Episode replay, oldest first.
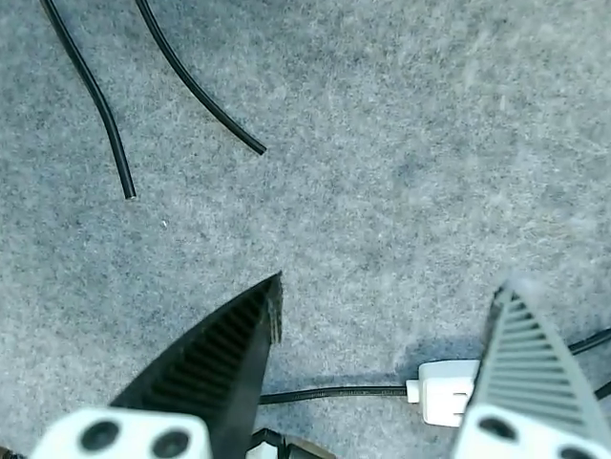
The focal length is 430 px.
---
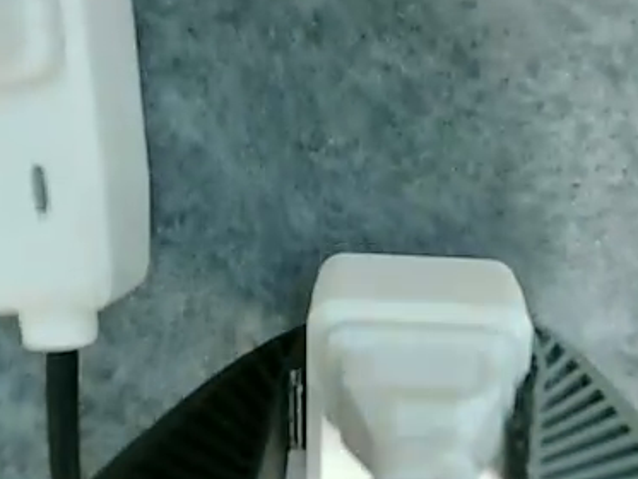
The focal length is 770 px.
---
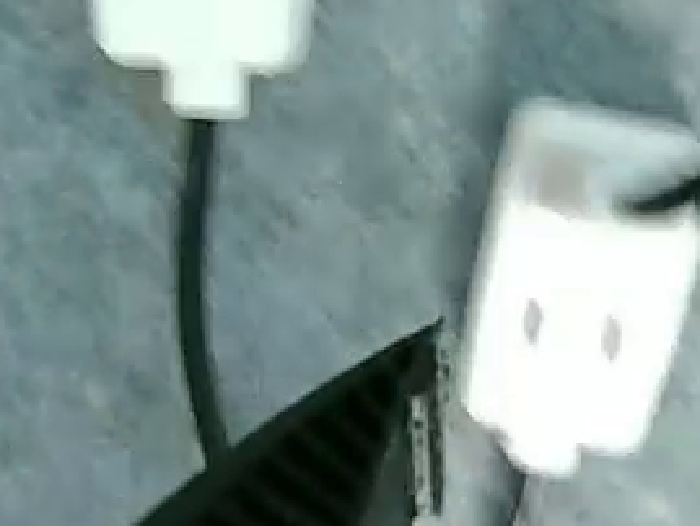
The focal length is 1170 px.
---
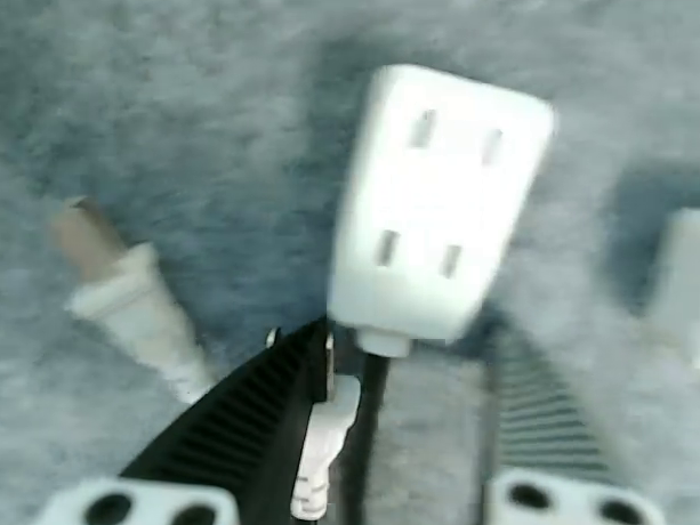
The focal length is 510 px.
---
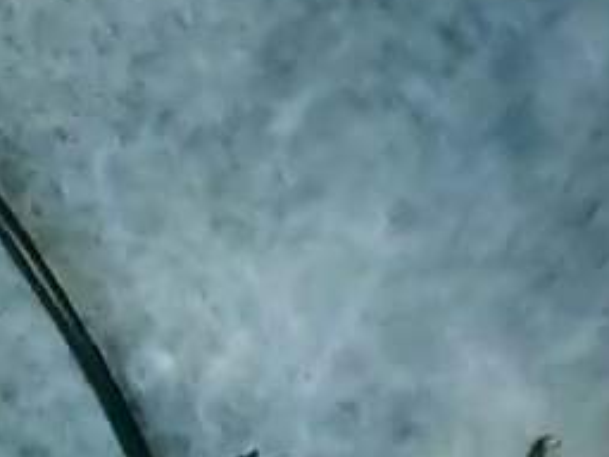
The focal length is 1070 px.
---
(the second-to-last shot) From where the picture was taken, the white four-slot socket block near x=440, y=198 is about 0.105 m away.
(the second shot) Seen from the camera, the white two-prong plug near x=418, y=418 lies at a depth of 0.100 m.
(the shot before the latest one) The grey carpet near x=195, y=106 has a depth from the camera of 0.124 m.
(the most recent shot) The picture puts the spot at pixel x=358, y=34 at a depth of 0.143 m.
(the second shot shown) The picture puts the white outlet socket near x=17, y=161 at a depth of 0.138 m.
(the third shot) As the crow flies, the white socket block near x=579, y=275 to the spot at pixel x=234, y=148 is 0.077 m.
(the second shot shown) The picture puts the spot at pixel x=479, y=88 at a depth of 0.149 m.
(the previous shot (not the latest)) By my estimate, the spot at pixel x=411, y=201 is 0.106 m from the camera.
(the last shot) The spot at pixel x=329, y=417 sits 0.160 m from the camera.
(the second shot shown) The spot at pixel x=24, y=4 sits 0.131 m from the camera.
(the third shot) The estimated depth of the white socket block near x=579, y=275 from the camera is 0.185 m.
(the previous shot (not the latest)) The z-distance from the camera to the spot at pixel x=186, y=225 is 0.130 m.
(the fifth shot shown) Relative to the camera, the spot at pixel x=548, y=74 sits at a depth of 0.142 m.
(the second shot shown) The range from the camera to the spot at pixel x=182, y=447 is 0.101 m.
